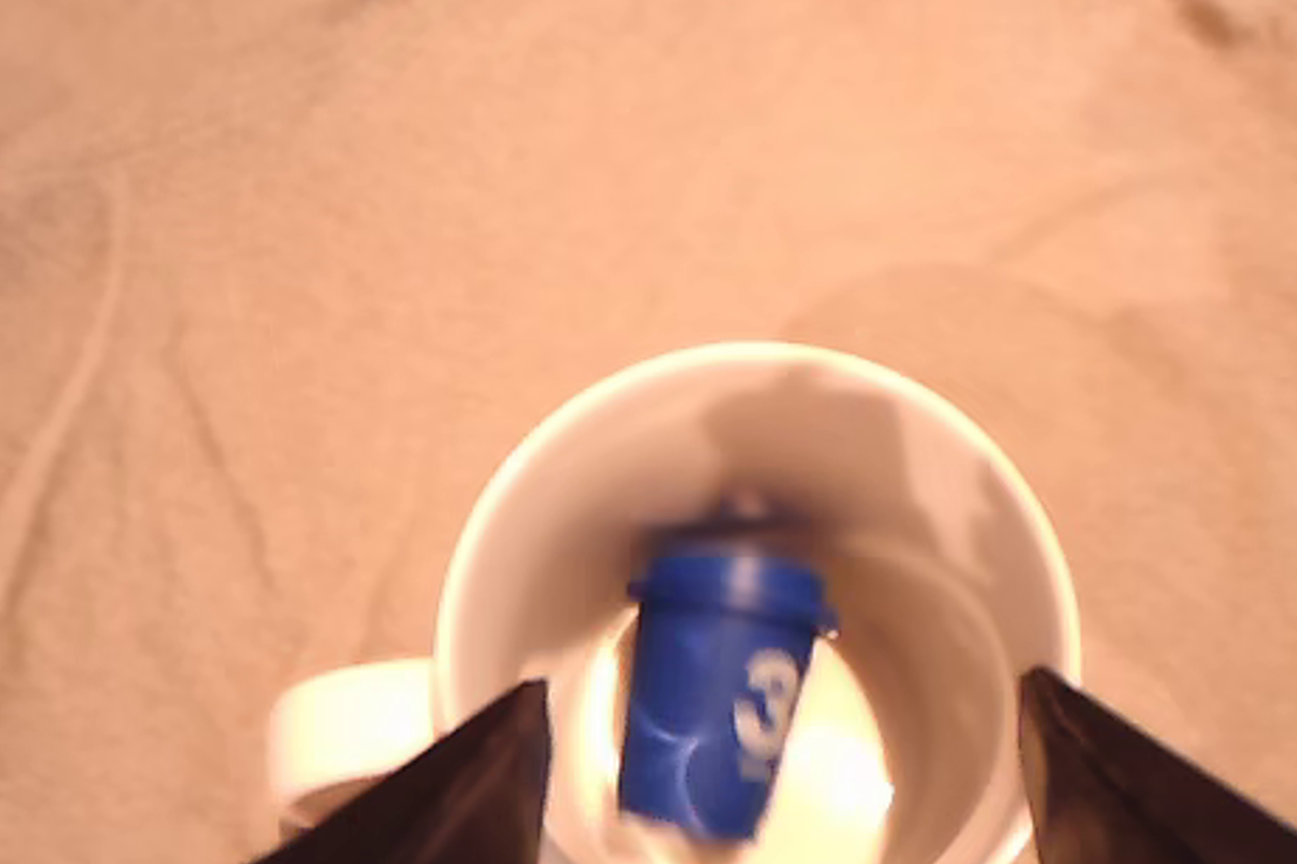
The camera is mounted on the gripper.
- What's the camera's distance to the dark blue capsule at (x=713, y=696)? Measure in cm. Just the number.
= 18.4
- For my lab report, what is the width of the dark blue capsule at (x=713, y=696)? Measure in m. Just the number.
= 0.025
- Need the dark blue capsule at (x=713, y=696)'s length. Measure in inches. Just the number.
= 1.6
